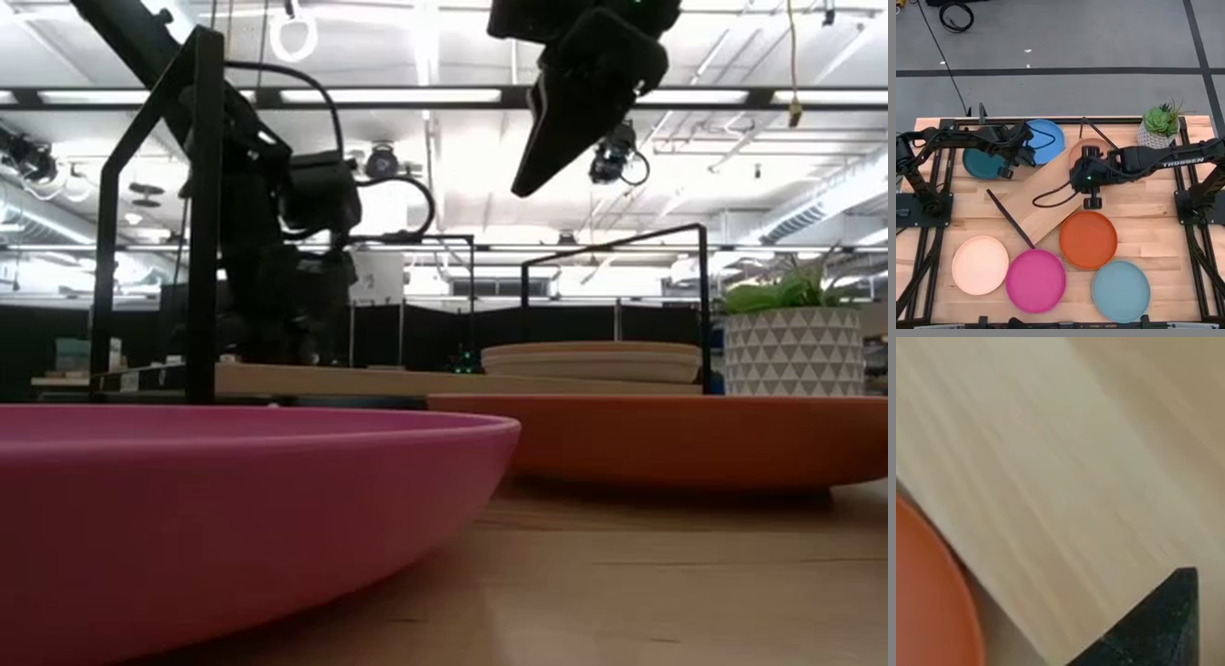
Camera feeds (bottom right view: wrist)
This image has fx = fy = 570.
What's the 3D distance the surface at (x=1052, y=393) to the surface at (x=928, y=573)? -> 90 mm
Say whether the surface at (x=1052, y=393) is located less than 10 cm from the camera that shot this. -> No
